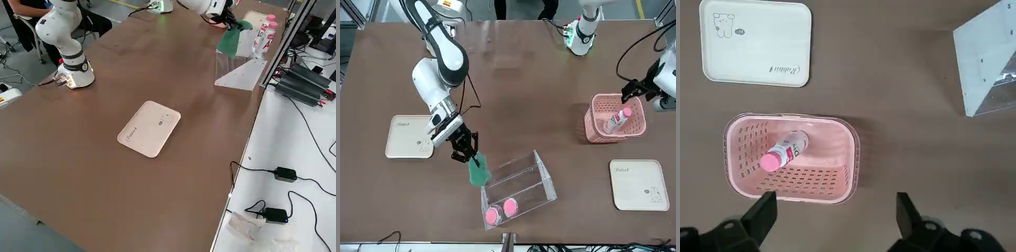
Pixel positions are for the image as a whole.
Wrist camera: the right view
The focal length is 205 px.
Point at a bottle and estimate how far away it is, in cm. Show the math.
Location: (785, 152)
Edges: (777, 142), (791, 160)
Size in pixels = √((791 − 777)² + (160 − 142)²) = 23 px
Physical size ≈ 5.1 cm
Depth = focal length × physical size ÷ size in pixels = 205 × 5.1 ÷ 23 = 45.5 cm
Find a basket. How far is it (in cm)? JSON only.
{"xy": [793, 197], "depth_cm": 47.1}
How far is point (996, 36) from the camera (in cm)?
39.6
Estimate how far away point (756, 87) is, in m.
0.594
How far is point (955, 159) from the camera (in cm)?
60.9
